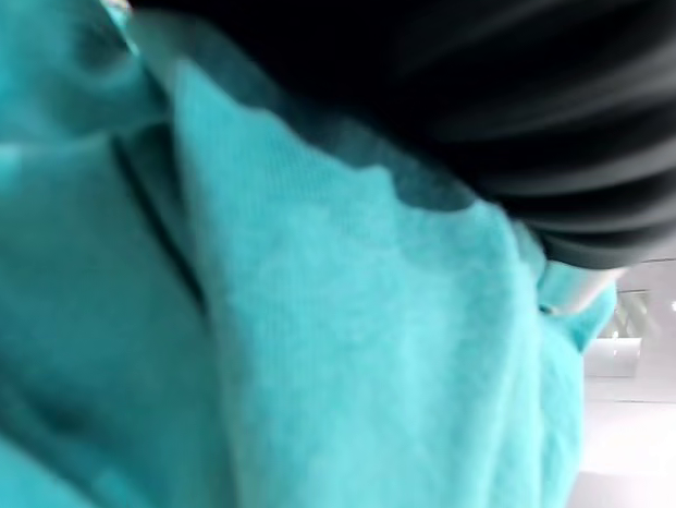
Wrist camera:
camera-to-pixel (x=527, y=169) distance	7 cm
measured depth of pixel (x=483, y=379)	7 cm
lens-to-pixel (x=457, y=410) distance	7 cm
camera-to-pixel (x=119, y=41) distance	7 cm
pixel (x=71, y=246) z-depth	6 cm
measured depth of pixel (x=396, y=391)	6 cm
camera range to pixel (x=204, y=65)	6 cm
pixel (x=483, y=379) to pixel (x=204, y=65) straight line	8 cm
